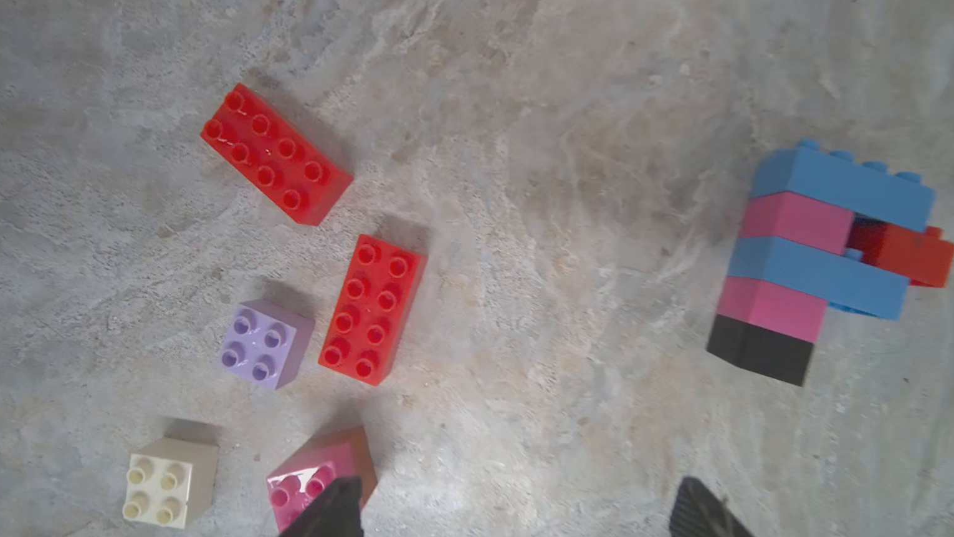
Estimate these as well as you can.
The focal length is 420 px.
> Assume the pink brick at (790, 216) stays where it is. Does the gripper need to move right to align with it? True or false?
True.
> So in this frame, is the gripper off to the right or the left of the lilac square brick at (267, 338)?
Right.
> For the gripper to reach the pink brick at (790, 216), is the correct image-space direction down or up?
Up.
